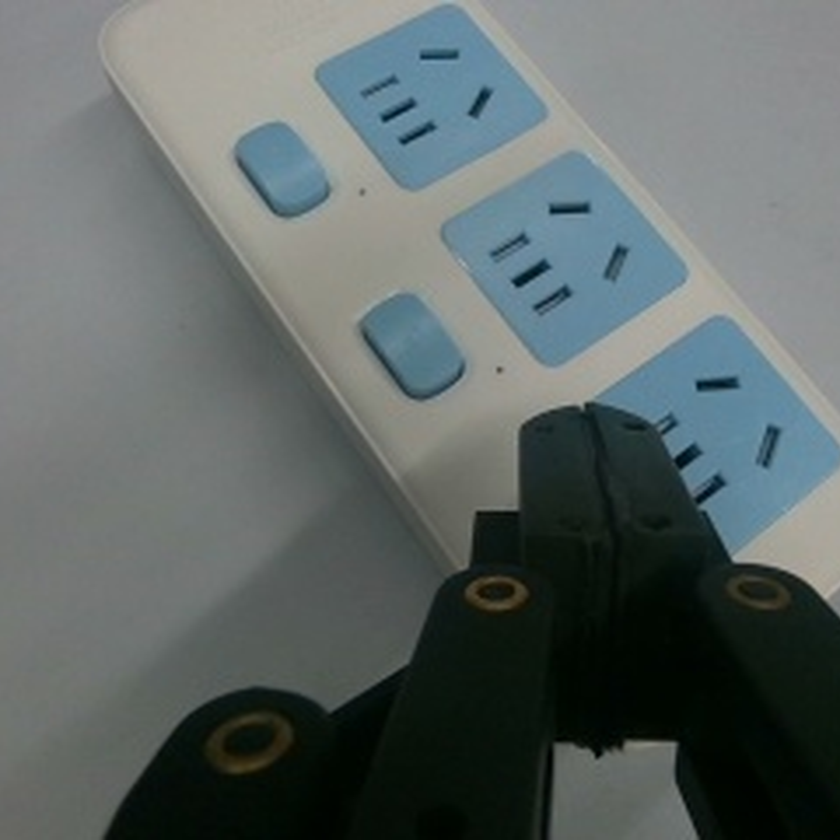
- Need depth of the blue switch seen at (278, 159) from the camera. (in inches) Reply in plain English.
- The blue switch seen at (278, 159) is at a depth of 5.4 inches.
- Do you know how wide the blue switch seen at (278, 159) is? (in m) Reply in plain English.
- The width of the blue switch seen at (278, 159) is 0.011 metres.
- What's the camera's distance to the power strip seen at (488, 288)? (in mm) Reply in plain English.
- Relative to the camera, the power strip seen at (488, 288) sits at a depth of 137 millimetres.
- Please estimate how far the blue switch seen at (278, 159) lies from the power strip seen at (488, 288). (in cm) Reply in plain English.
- The 3D distance between the blue switch seen at (278, 159) and the power strip seen at (488, 288) comes to 4.5 centimetres.
